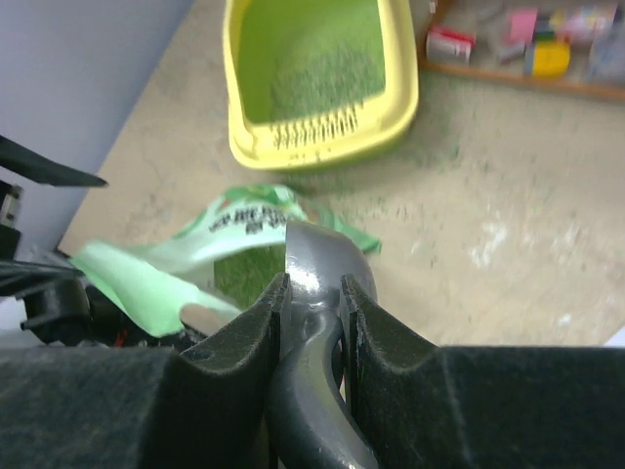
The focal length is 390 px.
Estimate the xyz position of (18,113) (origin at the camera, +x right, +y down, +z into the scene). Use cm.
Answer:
(-53.8, -22.5, 67.7)

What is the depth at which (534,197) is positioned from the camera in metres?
0.48

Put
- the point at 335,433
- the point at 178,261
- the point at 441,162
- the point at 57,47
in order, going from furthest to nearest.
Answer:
the point at 57,47
the point at 441,162
the point at 178,261
the point at 335,433

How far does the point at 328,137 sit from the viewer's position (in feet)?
1.64

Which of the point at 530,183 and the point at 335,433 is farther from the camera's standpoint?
the point at 530,183

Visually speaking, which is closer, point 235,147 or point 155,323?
point 155,323

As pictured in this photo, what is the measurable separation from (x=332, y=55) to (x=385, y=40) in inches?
7.55

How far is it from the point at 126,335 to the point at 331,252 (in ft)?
1.93

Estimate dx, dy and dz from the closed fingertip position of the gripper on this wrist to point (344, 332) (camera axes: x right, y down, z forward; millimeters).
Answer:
(9, 12, -33)

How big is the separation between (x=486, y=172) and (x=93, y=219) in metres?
0.72

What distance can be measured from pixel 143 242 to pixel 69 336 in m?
0.21

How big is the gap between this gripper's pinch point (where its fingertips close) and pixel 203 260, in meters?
0.27

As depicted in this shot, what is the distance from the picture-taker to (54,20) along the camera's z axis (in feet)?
2.24

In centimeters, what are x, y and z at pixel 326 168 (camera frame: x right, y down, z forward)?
(1.2, -10.8, 58.3)

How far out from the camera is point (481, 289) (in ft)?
1.54

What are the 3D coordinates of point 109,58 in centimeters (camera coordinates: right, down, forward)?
(-43.2, -37.5, 78.2)

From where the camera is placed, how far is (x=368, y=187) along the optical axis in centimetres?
56.3

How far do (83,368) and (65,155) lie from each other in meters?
0.90

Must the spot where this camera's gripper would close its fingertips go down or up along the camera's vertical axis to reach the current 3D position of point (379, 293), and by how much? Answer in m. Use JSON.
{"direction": "down", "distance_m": 0.056}

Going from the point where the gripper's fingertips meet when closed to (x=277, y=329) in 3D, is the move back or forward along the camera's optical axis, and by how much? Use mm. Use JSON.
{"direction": "back", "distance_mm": 44}

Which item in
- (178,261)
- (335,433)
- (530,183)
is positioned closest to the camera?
(335,433)

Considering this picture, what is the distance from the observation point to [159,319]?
32.9cm

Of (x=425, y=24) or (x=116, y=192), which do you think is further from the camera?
(x=116, y=192)

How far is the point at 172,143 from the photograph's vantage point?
0.74 m

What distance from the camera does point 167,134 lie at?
0.75 meters

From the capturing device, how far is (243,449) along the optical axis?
6.9cm

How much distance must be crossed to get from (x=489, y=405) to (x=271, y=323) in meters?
0.07
